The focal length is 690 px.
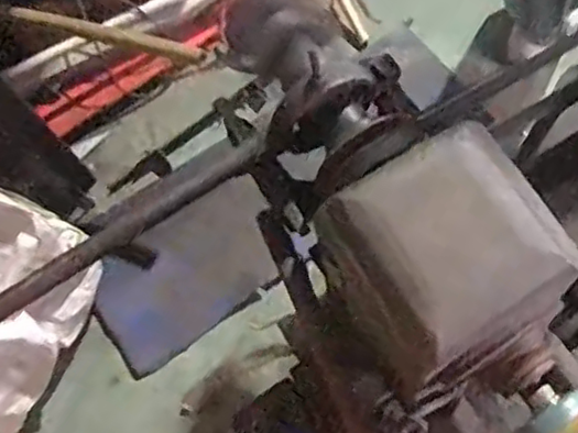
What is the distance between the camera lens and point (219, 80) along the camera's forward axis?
1.618 metres

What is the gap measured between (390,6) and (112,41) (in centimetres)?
71.0

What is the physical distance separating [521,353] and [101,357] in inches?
46.45

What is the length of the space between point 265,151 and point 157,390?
0.986m

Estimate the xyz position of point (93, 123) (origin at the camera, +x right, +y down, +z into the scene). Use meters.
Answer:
(-0.465, -0.224, 1.752)

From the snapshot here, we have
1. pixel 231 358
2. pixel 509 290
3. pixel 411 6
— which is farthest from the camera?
pixel 411 6

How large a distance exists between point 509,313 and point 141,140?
137.4 cm

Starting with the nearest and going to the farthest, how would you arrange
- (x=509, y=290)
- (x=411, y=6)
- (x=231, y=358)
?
1. (x=509, y=290)
2. (x=231, y=358)
3. (x=411, y=6)

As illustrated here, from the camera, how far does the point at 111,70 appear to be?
1.745 m

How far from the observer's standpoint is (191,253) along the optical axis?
1508mm

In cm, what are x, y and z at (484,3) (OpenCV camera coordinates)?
(53.0, -57.6, 183.1)

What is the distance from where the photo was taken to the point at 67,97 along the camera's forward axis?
1766 millimetres

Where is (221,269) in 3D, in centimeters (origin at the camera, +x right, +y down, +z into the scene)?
(-13.9, 11.4, 150.8)

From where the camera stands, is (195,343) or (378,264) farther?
(195,343)

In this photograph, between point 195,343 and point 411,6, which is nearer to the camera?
point 195,343

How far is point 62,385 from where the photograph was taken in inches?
59.92

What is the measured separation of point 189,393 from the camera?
143.7cm

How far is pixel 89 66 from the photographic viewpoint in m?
1.725

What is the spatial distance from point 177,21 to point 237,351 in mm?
848

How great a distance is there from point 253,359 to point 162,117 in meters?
0.625

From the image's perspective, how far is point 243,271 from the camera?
59.26 inches

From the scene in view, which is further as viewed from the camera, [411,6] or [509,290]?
[411,6]

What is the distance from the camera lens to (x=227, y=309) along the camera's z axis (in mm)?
1512
